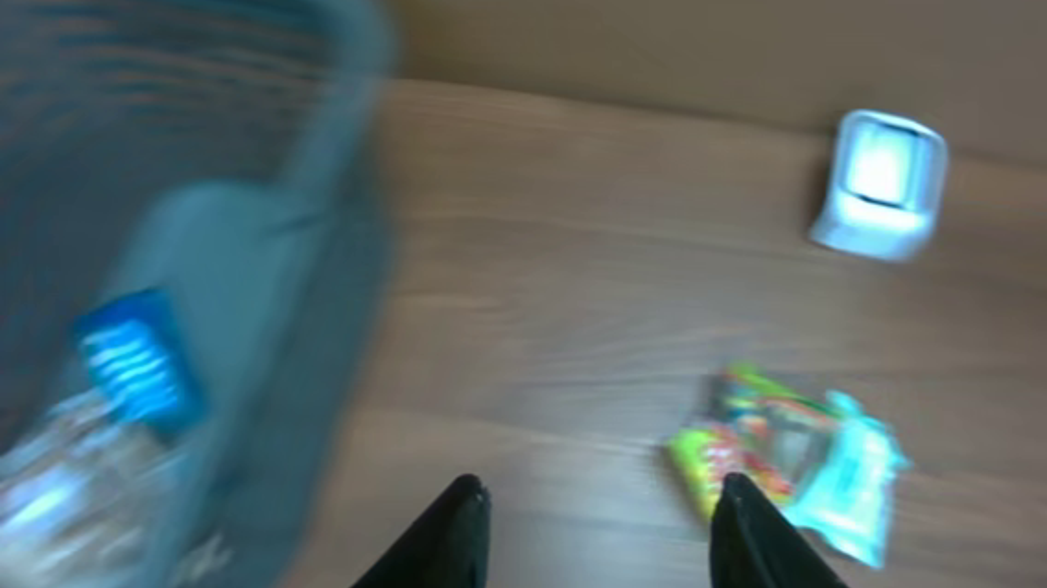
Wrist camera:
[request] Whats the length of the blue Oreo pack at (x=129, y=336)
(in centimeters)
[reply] 12.7 cm
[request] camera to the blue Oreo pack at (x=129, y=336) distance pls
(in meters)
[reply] 0.487 m
